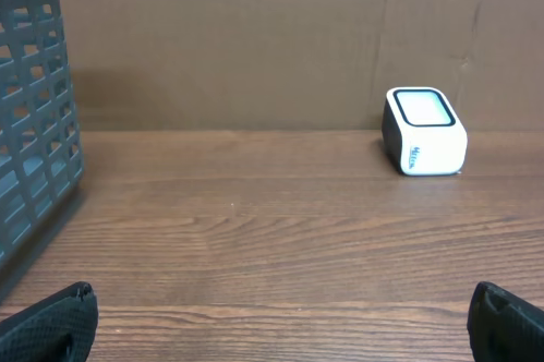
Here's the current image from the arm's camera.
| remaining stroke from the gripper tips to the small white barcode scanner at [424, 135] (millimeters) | 367 |
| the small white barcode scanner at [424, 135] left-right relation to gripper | right |
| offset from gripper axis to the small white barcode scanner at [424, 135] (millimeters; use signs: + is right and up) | 192, -83 |
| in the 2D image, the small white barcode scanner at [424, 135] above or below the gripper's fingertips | above |
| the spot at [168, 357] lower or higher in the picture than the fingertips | lower |
